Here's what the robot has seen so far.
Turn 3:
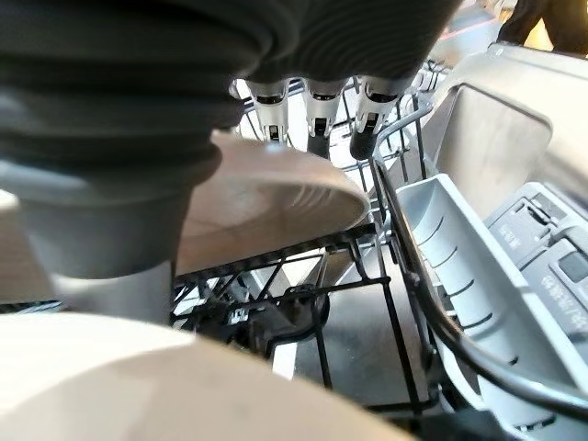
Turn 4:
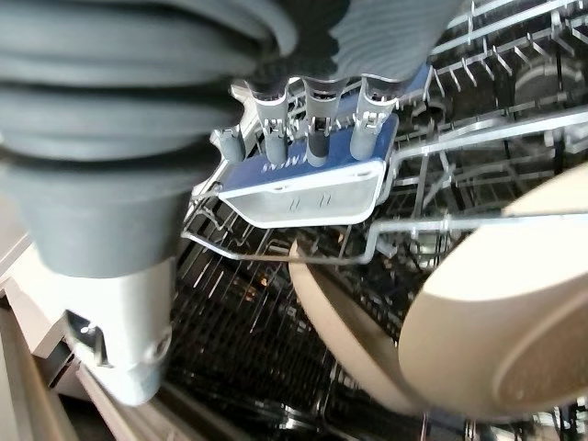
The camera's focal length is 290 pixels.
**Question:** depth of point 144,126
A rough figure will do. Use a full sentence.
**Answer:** The camera sees point 144,126 at a depth of 49 mm.

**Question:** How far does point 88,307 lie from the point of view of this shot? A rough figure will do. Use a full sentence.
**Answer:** From the viewpoint of this photo, point 88,307 is 73 mm away.

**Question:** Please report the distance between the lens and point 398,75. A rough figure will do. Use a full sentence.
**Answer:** Seen from the camera, point 398,75 lies at a depth of 82 mm.

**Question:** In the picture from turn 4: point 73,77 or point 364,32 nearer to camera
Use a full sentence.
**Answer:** Comparing point 73,77 with point 364,32, the nearer to the camera is point 73,77.

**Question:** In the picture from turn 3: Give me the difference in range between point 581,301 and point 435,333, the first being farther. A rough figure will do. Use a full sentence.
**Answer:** From the viewpoint, point 581,301 is farther than point 435,333 by approximately 32 mm.

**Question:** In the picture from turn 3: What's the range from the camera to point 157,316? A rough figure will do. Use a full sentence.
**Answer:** Seen from the camera, point 157,316 lies at a depth of 87 mm.

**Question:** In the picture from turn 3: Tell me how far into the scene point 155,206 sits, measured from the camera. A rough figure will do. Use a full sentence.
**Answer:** The range from the camera to point 155,206 is 64 mm.

